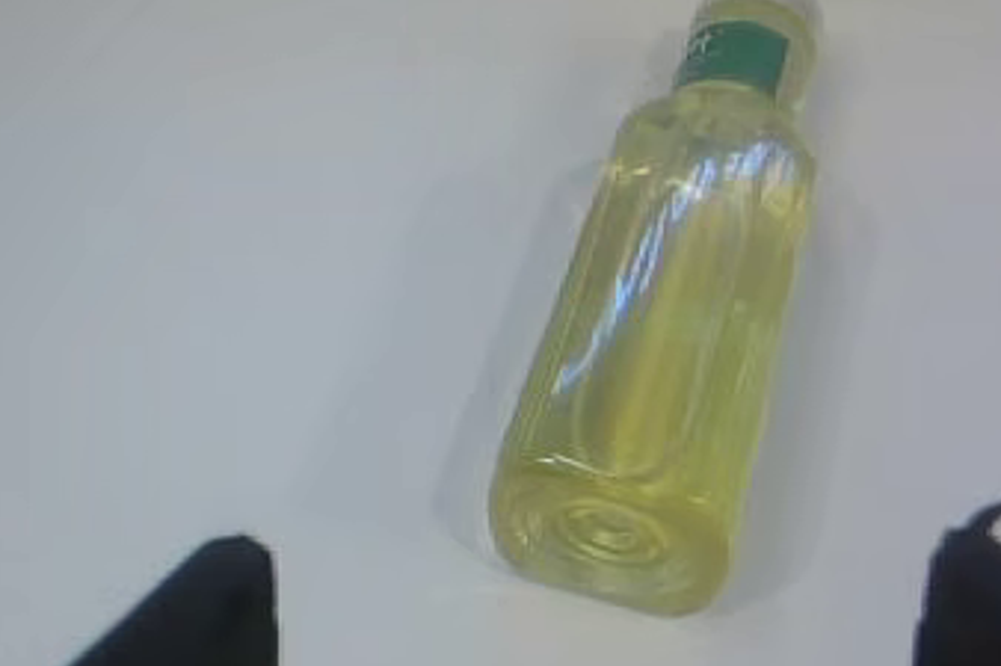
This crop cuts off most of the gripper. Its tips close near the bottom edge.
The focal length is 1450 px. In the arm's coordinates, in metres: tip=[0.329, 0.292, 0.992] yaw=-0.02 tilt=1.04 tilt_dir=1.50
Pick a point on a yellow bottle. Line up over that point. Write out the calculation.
Yellow bottle: at (676, 318)
Spot straight below the gripper: below the image
Gap right in the image ≈ 0.039 m
Gap up in the image ≈ 0.166 m
Image right, in the arm's axes = (cos(yaw), sin(yaw)) = (cos(-0.02), sin(-0.02)) = (1.000, -0.020)
Image up, in the arm's axes = (-sin(yaw), cos(yaw)) = (0.020, 1.000)
Move = gap right × image right + gap up × image up = 0.039 × (1.000, -0.020) + 0.166 × (0.020, 1.000) = (0.042, 0.165) m
Target = tip + move = (0.329, 0.292) + (0.042, 0.165) = (0.371, 0.457) m
Distance to move = √(0.042² + 0.165²) = 0.170 m
Lined up before the move (within 0.02 m)? 0.170 ≥ 0.02, so no
